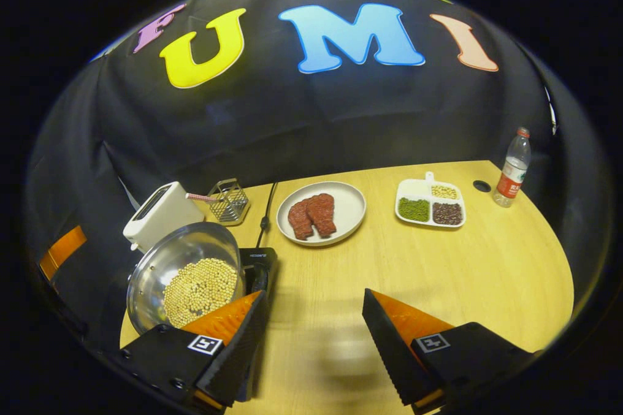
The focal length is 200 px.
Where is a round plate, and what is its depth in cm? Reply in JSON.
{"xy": [347, 197], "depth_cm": 48.1}
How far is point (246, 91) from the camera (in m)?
0.43
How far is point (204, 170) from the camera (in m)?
0.61
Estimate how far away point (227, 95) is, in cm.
43.3
